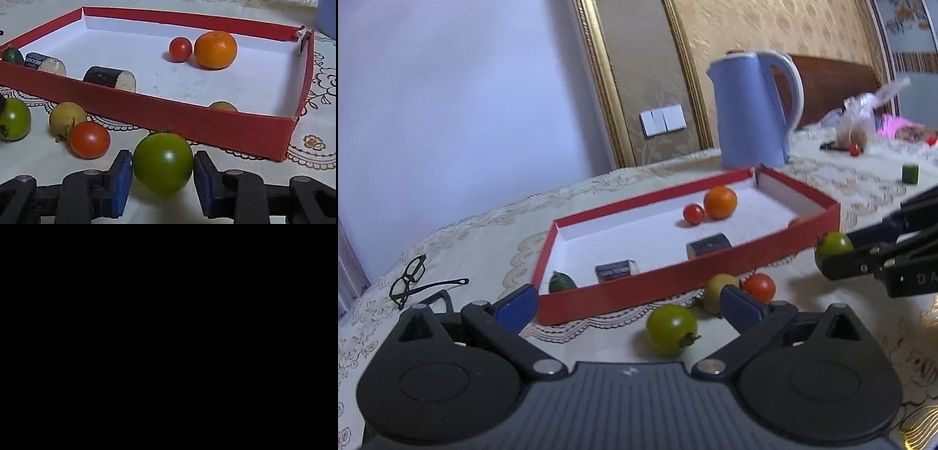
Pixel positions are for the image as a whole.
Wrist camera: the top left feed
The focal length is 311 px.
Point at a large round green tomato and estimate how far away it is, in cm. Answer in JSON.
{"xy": [163, 164], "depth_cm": 13.0}
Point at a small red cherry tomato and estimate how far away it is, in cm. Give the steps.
Location: (179, 49)
Endpoints: (180, 37), (180, 62)
Apparent size = 62 - 37 = 25 px
Actual size ≈ 2.8 cm
Distance = focal length · actual size / apparent size = 311 · 2.8 / 25 = 34.8 cm
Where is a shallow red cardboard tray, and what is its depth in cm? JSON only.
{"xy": [150, 112], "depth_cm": 22.3}
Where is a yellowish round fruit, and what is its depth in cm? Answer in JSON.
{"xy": [67, 118], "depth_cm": 21.8}
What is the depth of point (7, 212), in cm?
6.6
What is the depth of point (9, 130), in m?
0.217
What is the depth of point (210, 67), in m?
0.316
